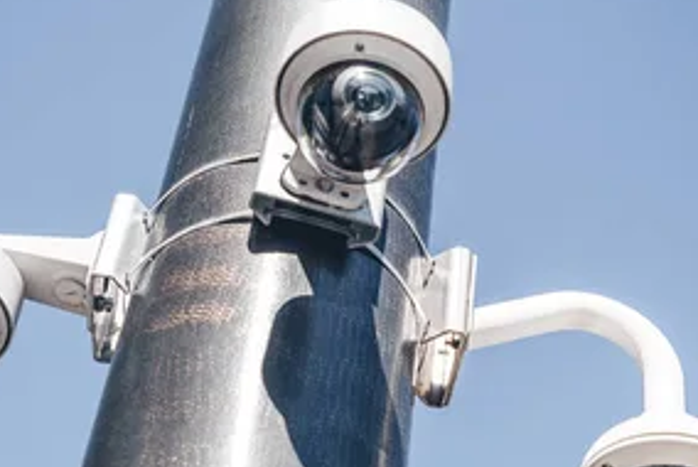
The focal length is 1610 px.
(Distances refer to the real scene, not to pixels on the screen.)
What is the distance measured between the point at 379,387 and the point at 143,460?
37cm

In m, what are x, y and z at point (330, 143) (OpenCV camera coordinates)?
(-0.02, -0.12, 2.19)

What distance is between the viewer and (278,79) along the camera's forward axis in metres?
2.20

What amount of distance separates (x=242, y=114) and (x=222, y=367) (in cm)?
56

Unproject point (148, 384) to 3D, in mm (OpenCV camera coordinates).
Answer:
(-274, 207, 2205)

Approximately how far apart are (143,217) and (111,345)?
0.77 ft

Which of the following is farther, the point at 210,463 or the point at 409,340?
the point at 409,340

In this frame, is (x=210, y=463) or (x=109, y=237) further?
(x=109, y=237)

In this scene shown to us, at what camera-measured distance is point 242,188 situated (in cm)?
245

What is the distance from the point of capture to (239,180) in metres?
2.46

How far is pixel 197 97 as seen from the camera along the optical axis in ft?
9.03

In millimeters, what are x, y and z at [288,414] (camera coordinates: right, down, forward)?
(-80, 239, 2135)

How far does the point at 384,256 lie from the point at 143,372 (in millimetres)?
427

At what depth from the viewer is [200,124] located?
2.66 meters

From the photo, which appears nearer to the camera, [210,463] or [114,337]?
[210,463]

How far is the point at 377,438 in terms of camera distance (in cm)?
221

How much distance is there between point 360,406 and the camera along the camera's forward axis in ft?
7.26

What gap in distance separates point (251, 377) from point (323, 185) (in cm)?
34

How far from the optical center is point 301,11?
107 inches

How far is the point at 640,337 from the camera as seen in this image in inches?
109

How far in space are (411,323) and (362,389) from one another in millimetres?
264
